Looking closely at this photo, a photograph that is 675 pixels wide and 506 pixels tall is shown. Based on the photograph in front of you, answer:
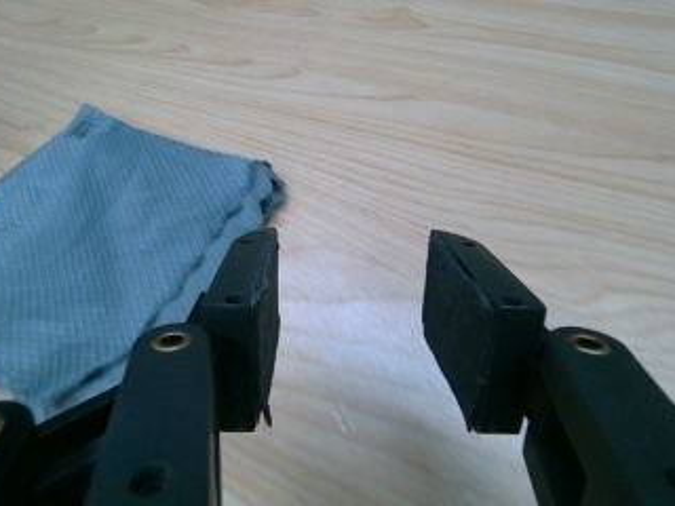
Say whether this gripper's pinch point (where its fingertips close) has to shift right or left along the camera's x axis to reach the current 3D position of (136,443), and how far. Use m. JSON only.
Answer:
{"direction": "left", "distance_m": 0.027}

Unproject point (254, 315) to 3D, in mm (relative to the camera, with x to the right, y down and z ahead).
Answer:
(-13, 10, 73)

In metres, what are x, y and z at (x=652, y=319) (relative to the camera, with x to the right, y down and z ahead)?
(0.096, 0.020, 0.143)

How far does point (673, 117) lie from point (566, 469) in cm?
19.0

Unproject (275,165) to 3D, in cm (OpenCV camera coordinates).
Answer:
(-2.8, -3.9, 20.4)

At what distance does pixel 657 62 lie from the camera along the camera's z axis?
0.216m

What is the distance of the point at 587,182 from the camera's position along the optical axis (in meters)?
0.178

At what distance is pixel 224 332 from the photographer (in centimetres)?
7.3

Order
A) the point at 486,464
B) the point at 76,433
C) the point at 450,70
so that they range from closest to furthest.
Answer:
the point at 76,433 → the point at 486,464 → the point at 450,70

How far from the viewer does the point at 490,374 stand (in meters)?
0.071

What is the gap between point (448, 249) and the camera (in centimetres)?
8.6

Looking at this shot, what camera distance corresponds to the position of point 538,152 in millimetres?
190

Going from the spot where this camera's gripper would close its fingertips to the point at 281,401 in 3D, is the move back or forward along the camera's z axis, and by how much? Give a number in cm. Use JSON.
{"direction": "forward", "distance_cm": 2.7}

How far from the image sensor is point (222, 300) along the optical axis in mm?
74

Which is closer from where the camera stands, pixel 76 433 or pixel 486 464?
pixel 76 433

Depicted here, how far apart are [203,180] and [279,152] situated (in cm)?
3.7

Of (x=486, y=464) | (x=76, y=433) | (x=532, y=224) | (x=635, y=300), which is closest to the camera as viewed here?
(x=76, y=433)

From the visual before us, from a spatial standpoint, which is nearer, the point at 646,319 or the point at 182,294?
the point at 646,319

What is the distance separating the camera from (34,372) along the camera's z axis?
0.504ft

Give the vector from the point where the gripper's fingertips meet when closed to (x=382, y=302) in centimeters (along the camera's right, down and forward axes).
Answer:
(1.2, 1.0, 4.4)

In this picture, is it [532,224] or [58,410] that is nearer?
[58,410]

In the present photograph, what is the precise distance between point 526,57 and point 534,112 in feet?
0.141

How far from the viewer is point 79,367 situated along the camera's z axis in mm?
153

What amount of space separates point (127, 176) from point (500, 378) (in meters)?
0.190

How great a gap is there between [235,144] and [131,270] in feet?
0.255

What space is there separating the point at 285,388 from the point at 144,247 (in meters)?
0.086

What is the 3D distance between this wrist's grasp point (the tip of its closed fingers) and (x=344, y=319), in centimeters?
4.5
